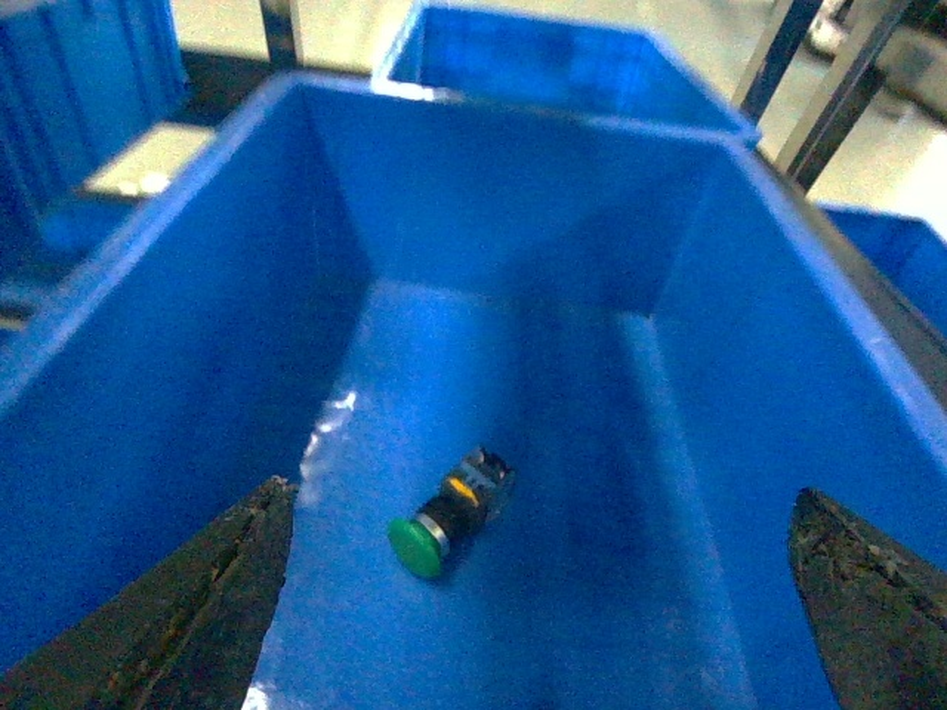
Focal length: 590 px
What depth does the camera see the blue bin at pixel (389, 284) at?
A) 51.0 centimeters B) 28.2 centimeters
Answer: A) 51.0 centimeters
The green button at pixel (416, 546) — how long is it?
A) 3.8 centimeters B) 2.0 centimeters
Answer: A) 3.8 centimeters
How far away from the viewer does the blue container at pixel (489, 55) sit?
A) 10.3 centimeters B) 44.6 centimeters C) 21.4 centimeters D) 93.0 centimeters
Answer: D) 93.0 centimeters
